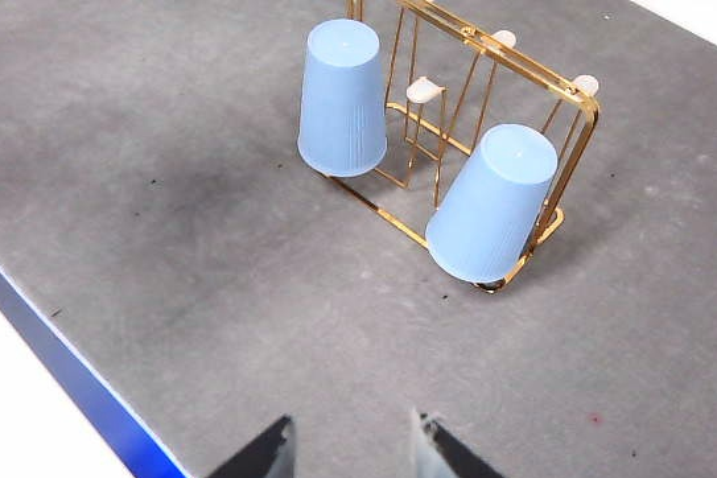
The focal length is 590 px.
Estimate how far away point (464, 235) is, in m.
0.456
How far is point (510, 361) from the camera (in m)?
0.499
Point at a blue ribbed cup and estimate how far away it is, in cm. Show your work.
Position in the image: (343, 119)
Endpoints: (303, 97), (382, 97)
Size in pixels = 382 - 303 = 79 px
Actual size ≈ 6.4 cm
Depth = focal length × actual size / size in pixels = 590 × 6.4 / 79 = 47.8 cm
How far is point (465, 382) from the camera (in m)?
0.487
